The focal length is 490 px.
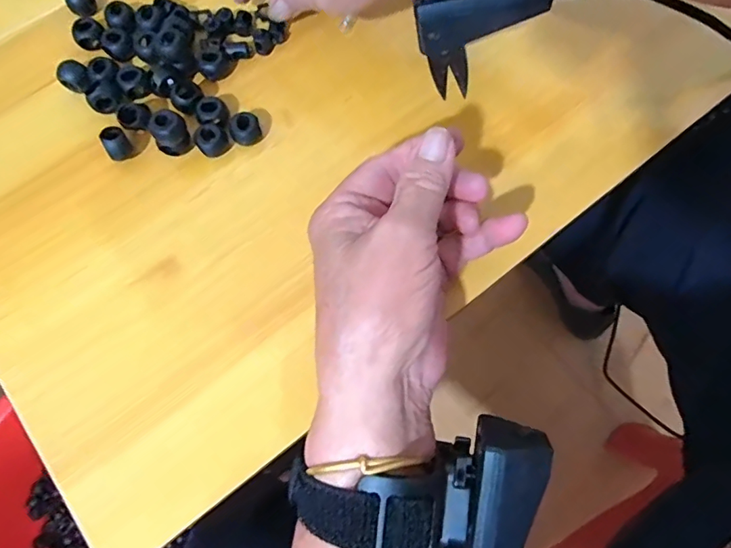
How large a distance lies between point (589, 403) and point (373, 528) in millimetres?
624

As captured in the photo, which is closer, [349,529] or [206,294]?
[349,529]

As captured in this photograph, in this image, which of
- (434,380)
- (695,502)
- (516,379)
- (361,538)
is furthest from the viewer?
(516,379)

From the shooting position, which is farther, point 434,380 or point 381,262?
point 434,380

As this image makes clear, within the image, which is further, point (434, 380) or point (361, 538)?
point (434, 380)

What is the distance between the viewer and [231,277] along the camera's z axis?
0.825 ft

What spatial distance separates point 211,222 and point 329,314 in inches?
4.46

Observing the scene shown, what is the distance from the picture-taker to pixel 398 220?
0.596ft

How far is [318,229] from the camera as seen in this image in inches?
7.95

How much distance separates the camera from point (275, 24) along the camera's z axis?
0.286 metres

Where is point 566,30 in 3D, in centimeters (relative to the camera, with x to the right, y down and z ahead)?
(12.0, -14.5, 29.5)

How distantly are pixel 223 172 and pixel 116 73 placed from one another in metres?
0.082

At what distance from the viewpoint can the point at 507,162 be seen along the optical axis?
26.9 cm

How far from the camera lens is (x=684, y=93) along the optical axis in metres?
0.299

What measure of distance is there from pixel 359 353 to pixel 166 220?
0.477 ft

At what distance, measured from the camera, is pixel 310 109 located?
0.281m

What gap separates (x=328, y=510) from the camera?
17.8cm

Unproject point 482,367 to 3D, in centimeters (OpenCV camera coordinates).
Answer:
(17.6, 14.1, 74.7)

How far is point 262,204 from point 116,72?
0.112 meters

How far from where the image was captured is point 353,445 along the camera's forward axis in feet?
0.581

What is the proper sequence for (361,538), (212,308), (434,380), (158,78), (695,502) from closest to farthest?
(361,538)
(434,380)
(212,308)
(158,78)
(695,502)

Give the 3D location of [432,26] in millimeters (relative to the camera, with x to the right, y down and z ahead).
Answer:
(35, -130, 259)

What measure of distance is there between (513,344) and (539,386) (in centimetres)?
7.1
